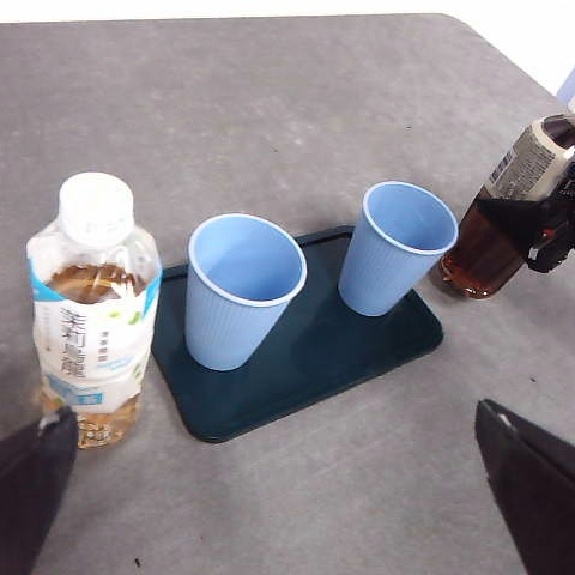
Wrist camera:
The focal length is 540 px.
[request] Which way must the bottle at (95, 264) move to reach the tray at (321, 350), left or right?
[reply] right
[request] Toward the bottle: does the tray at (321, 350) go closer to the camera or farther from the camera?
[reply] closer
